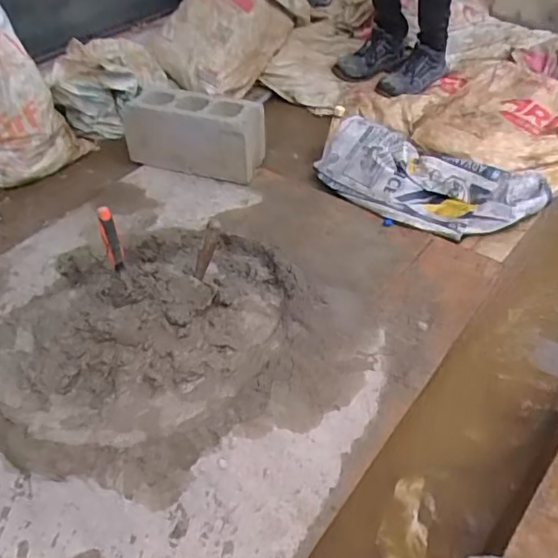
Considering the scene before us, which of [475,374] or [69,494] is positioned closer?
[69,494]

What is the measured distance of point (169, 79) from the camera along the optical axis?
185.1cm

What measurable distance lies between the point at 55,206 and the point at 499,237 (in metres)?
1.16

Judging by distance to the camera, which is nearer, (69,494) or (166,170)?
(69,494)

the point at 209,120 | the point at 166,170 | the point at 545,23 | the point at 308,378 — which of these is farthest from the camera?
the point at 545,23

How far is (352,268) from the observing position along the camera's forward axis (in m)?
1.32

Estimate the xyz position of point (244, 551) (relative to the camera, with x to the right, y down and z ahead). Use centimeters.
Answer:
(-5.3, 42.5, 86.9)

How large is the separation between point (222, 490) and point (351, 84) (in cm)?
142.2

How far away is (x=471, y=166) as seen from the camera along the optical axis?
1517 mm

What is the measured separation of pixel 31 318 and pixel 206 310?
14.94 inches

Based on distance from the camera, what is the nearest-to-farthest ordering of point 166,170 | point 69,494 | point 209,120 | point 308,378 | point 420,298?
point 69,494 < point 308,378 < point 420,298 < point 209,120 < point 166,170

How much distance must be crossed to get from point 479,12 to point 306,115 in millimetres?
792

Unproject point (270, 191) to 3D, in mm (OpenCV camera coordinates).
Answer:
(-25, -239, 1527)

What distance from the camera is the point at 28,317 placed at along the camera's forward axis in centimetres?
117.2

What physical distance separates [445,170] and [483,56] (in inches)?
25.00

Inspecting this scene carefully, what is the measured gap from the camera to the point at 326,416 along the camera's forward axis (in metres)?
1.03

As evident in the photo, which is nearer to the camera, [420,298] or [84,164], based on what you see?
[420,298]

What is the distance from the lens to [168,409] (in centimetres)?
98.5

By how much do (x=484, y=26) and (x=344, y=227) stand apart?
1139 millimetres

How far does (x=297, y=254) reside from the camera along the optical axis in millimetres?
1319

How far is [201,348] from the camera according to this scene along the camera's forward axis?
1067 millimetres

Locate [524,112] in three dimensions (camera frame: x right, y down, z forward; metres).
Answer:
(0.732, -0.497, 1.661)

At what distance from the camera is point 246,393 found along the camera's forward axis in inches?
39.39
